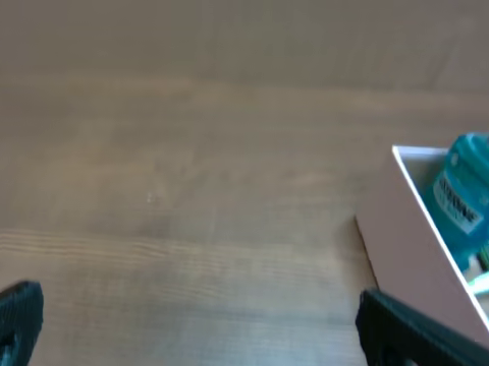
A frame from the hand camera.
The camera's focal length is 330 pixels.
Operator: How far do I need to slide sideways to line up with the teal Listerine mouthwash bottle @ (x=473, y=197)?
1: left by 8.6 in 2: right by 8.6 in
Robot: 2
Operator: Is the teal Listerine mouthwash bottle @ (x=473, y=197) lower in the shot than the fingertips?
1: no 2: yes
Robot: 1
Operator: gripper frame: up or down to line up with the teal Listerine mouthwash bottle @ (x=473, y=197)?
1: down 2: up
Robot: 1
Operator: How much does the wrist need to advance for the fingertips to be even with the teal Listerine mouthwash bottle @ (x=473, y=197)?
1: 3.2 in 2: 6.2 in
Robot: 2
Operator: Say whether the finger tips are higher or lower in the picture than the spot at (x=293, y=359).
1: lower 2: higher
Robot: 2
